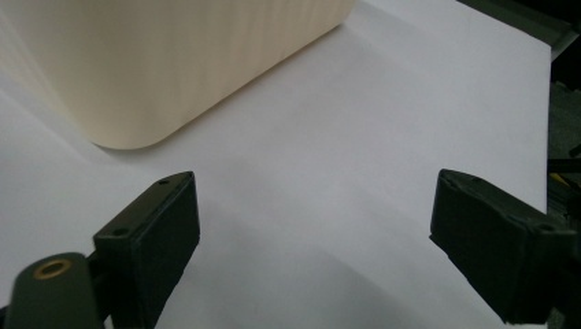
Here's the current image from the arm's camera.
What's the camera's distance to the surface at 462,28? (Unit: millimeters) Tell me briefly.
Looking through the camera, the surface at 462,28 is about 307 millimeters away.
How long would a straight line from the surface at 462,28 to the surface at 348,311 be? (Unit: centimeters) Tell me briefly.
The surface at 462,28 and the surface at 348,311 sit about 31.6 centimeters from each other.
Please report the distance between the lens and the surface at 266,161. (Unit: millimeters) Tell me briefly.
The camera sees the surface at 266,161 at a depth of 152 millimeters.
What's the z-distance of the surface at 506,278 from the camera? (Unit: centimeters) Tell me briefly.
Measured from the camera, the surface at 506,278 is 6.8 centimeters away.
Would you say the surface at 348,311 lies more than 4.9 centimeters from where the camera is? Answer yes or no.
yes
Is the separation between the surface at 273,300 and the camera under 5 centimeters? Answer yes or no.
no
